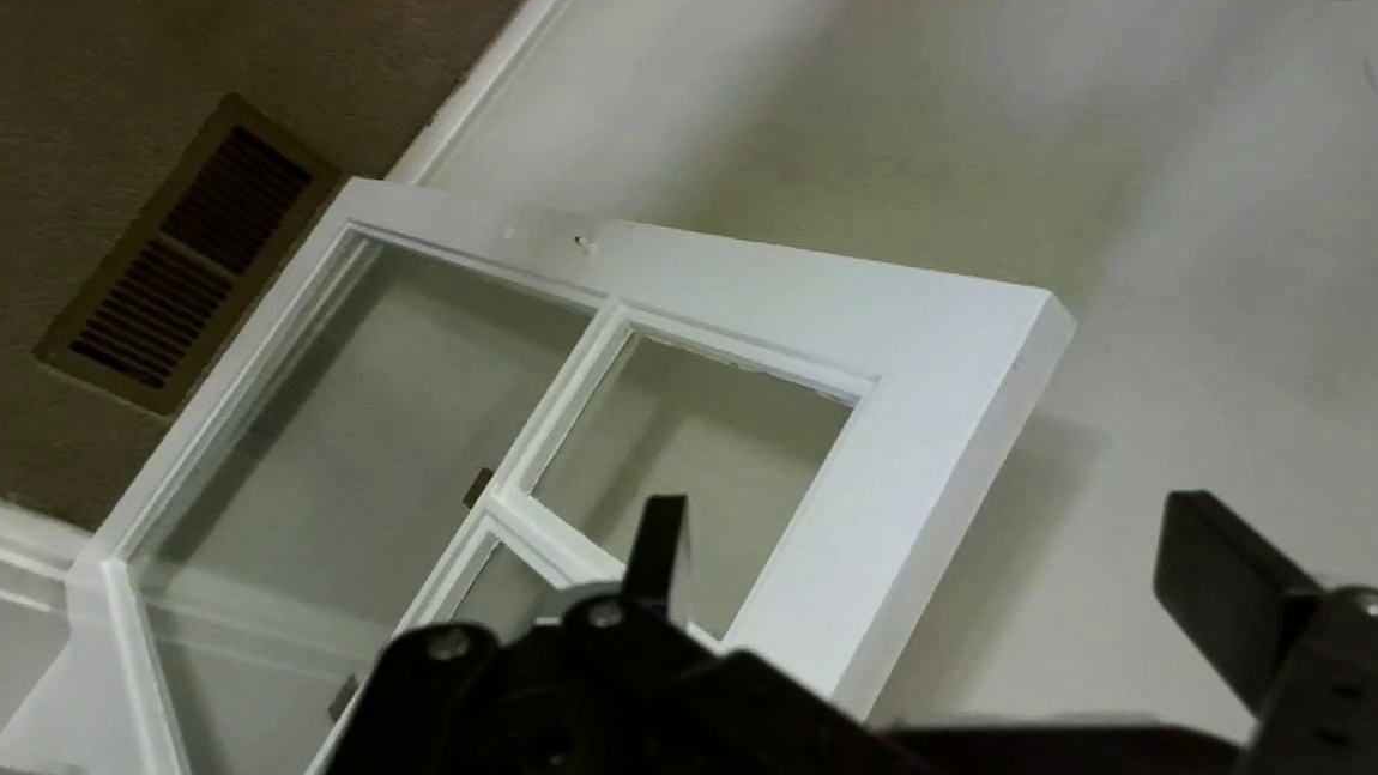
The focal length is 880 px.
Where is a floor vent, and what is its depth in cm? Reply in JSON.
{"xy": [137, 337], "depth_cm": 94.2}
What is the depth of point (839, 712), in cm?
9.0
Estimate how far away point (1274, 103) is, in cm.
43.4
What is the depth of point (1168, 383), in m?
0.390
